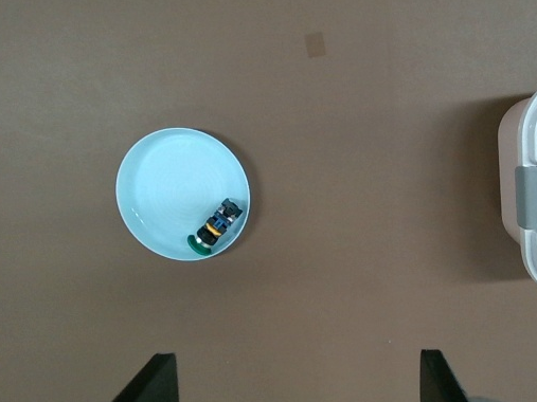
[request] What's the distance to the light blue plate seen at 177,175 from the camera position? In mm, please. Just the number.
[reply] 566
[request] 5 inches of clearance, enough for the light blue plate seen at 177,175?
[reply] Nope.
